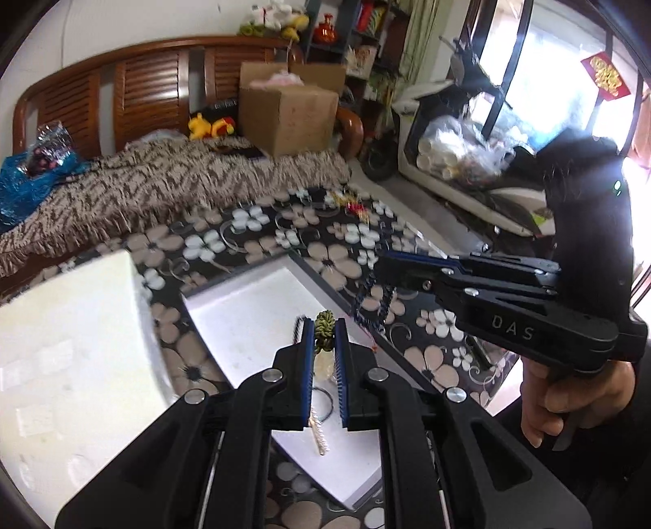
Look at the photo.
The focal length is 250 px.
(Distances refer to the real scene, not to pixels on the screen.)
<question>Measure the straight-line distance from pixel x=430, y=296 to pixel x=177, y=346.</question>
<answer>39.4 centimetres</answer>
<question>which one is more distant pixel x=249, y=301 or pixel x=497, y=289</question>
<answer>Looks like pixel x=249, y=301.</answer>
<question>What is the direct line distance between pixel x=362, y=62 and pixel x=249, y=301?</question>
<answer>approx 177.8 centimetres</answer>
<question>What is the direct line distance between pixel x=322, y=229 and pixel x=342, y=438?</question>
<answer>Somewhere around 35.3 centimetres.</answer>
